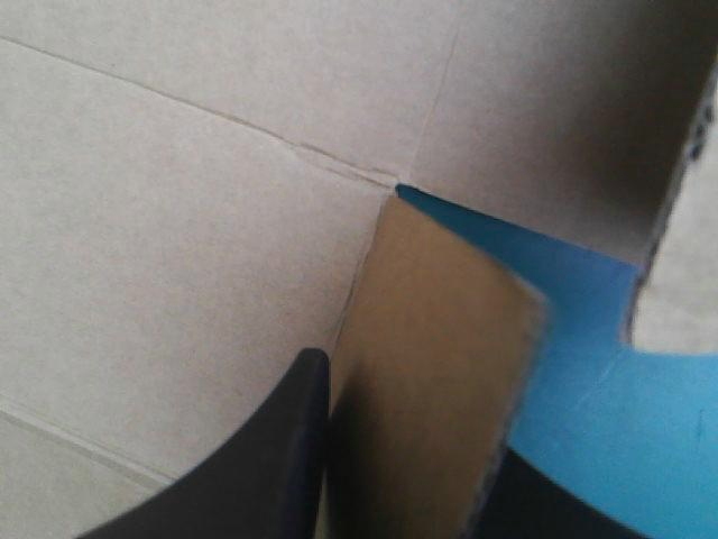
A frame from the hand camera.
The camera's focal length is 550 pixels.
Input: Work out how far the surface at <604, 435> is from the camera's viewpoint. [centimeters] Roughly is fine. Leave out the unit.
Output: 14
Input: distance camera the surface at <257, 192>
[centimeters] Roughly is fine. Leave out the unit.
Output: 15
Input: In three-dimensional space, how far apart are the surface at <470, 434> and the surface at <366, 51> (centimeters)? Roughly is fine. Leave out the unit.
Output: 10
